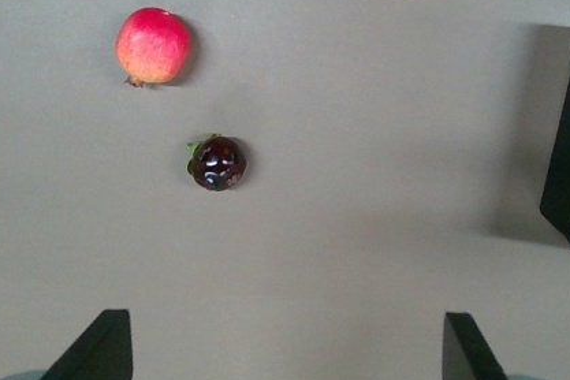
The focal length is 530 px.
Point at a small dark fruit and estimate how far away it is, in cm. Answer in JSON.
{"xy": [216, 167], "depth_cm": 57.2}
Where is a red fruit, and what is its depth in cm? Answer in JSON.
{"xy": [153, 41], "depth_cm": 53.7}
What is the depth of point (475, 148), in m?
0.618
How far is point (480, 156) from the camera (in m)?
0.619
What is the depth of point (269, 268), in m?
0.639
